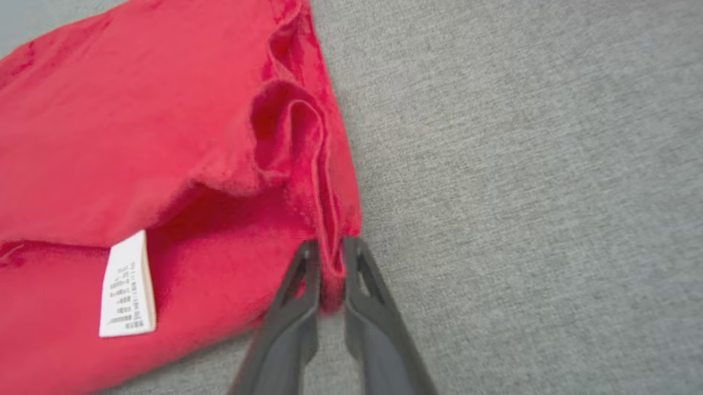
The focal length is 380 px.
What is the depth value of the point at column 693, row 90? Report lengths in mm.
136 millimetres
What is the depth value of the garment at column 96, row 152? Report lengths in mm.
171 millimetres
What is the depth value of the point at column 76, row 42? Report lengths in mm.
221 millimetres
